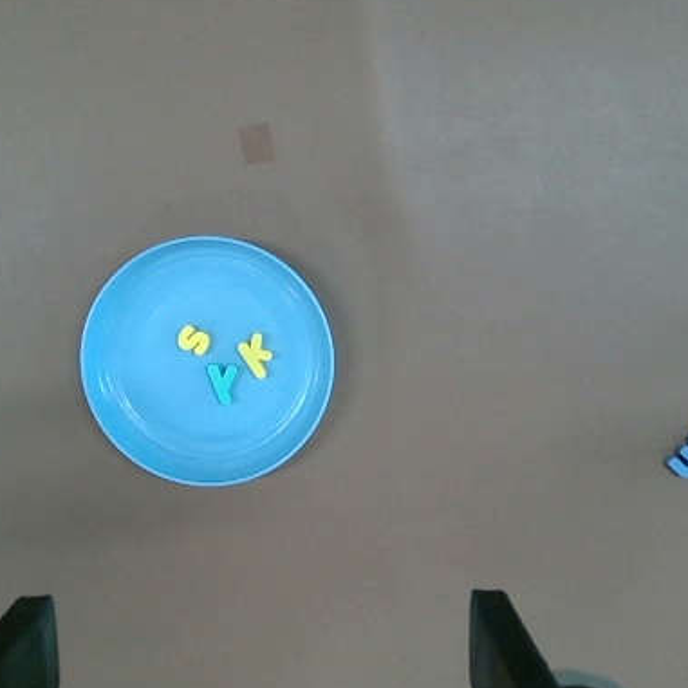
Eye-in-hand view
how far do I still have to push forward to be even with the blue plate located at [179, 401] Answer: 15.8 inches
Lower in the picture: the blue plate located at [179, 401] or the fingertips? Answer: The fingertips
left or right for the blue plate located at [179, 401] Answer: Left
